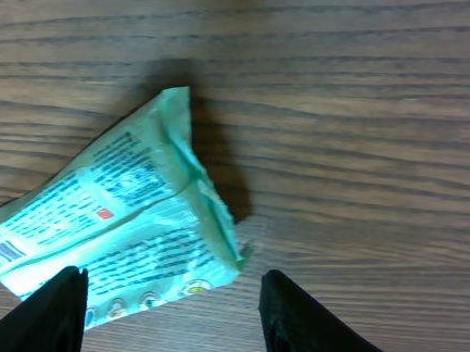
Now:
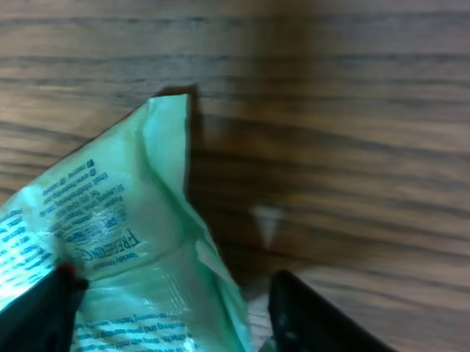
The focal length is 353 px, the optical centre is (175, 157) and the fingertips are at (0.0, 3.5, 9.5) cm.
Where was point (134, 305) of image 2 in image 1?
[161, 225]
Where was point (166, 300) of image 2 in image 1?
[183, 219]
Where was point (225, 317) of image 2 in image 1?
[218, 228]
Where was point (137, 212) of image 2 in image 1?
[161, 164]
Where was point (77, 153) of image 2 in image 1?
[116, 127]
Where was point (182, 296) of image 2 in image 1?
[194, 214]
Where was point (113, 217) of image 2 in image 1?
[141, 171]
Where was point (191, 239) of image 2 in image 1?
[195, 179]
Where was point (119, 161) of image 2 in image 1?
[148, 131]
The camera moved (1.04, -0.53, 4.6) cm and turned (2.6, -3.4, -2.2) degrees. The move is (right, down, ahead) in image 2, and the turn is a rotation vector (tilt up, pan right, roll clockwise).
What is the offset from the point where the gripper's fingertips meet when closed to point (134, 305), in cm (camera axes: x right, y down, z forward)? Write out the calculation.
In image 1: (161, 225)
Lens distortion: small
Corrected for the turn = (161, 225) rotated by (-2.6, 3.4, 2.2) degrees = (179, 242)
Parallax in y = 242 - 305 = -63 px
Pixels from centre = 242 - 157 = 85 px
Depth = (focal length * move down - pixels from centre * move ahead) / parallax = (353 * (-0.53) - 85 * 4.6) / (-63) = (-187.09 - 391) / (-63) = -578.09 / (-63) = 9.2 cm
Right of the camera = (x - centre x) * depth / focal length = (134 - 175) * 9.2 / 353 = -1.1 cm
Down from the camera = (y - centre y) * depth / focal length = (305 - 157) * 9.2 / 353 = 3.9 cm
From the fingertips = (right, down, depth) - fingertips = (-1.1, 3.9, 9.2) - (0.0, 3.5, 9.5) = (-1.1, 0.4, -0.3) cm
Between the fingers? yes
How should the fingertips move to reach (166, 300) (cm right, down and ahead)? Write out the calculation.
In image 1: (183, 219)
Lens distortion: small
Corrected for the turn = (183, 219) rotated by (-2.6, 3.4, 2.2) degrees = (201, 237)
Parallax in y = 237 - 300 = -63 px
Pixels from centre = 237 - 157 = 80 px
Depth = (focal length * move down - pixels from centre * move ahead) / parallax = (353 * (-0.53) - 80 * 4.6) / (-63) = (-187.09 - 368) / (-63) = -555.09 / (-63) = 8.8 cm
Right of the camera = (x - centre x) * depth / focal length = (166 - 175) * 8.8 / 353 = -0.2 cm
Down from the camera = (y - centre y) * depth / focal length = (300 - 157) * 8.8 / 353 = 3.6 cm
From the fingertips = (right, down, depth) - fingertips = (-0.2, 3.6, 8.8) - (0.0, 3.5, 9.5) = (-0.2, 0.1, -0.7) cm
Between the fingers? yes
